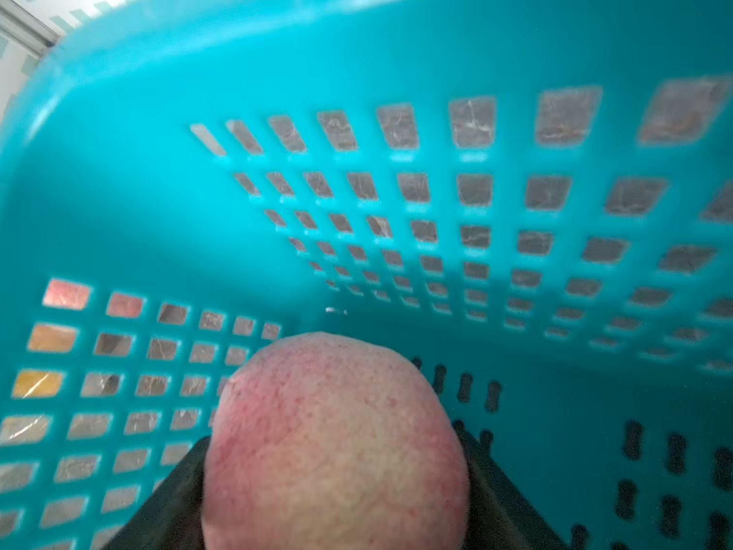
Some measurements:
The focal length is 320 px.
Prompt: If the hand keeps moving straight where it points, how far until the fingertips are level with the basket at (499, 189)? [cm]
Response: About 0.9 centimetres.

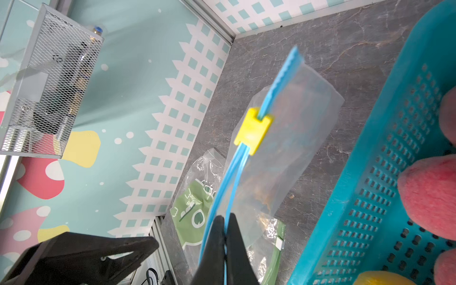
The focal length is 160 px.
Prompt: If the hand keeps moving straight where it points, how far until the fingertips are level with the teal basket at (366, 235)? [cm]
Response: About 5.4 centimetres.

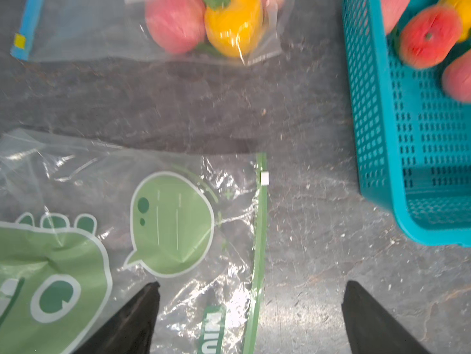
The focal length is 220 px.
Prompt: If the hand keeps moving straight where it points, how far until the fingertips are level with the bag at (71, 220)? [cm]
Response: About 14.1 centimetres.

